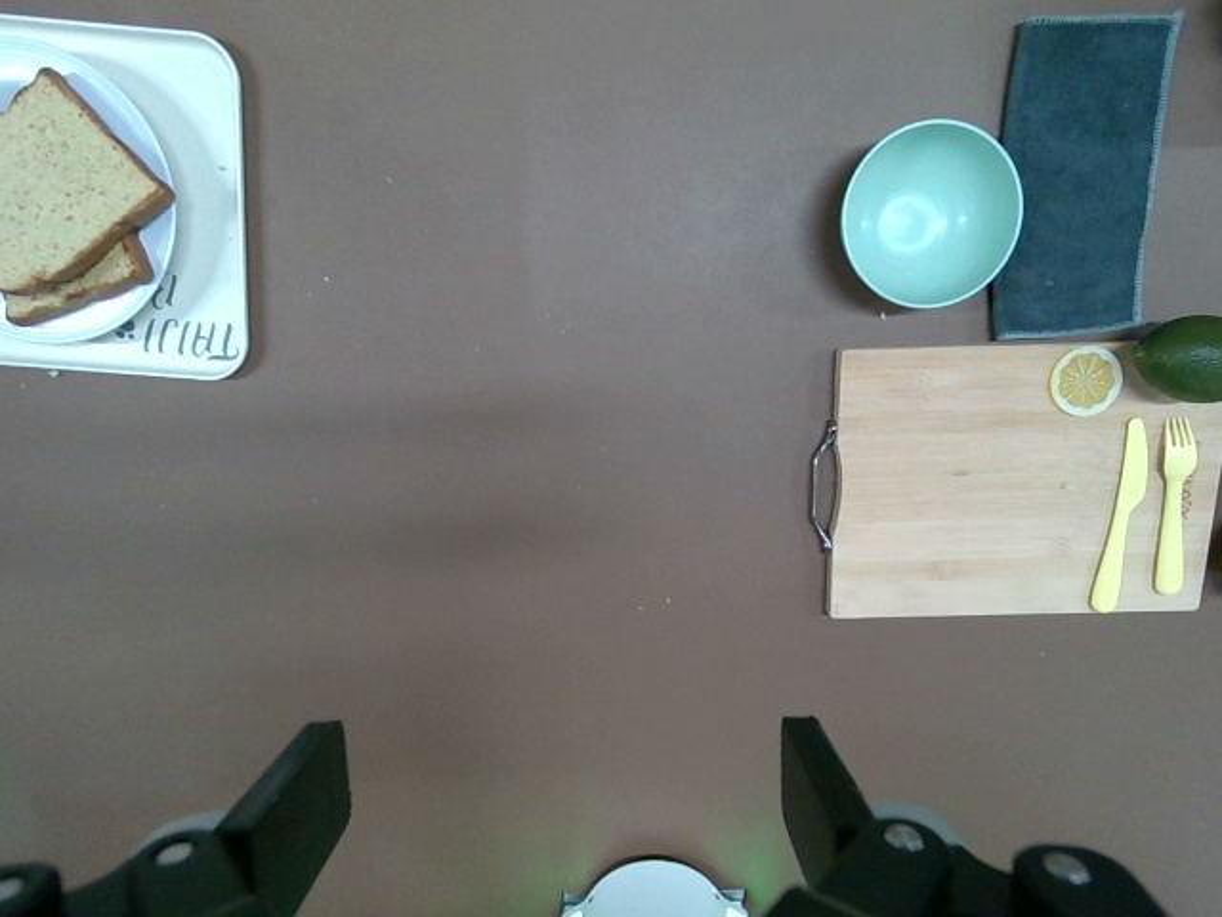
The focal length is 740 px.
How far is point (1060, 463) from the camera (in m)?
0.62
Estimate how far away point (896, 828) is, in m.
0.11
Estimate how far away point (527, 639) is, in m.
0.67
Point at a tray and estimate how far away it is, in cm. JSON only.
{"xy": [978, 491], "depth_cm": 62.9}
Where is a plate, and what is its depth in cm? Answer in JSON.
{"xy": [104, 314], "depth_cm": 60.5}
